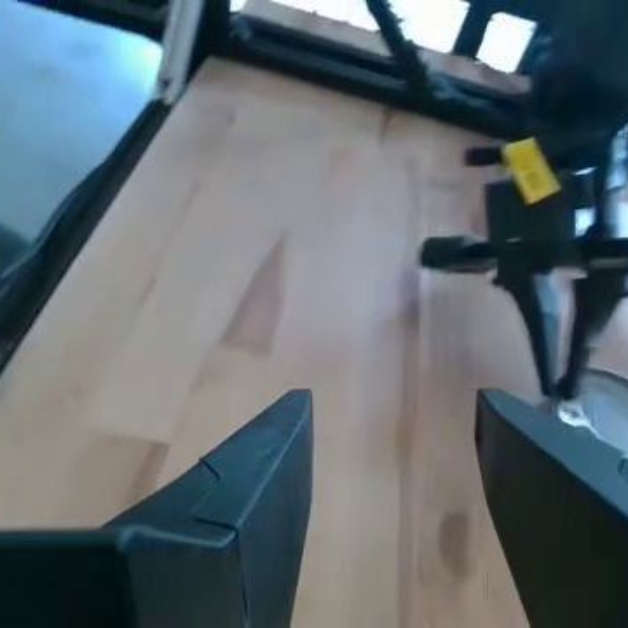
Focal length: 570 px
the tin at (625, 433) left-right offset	Right 171 millimeters.
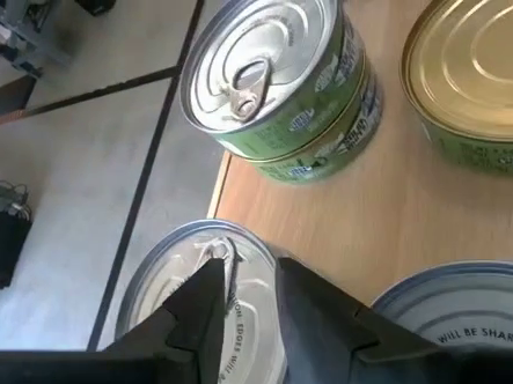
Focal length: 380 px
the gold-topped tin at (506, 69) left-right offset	Right 91 millimeters.
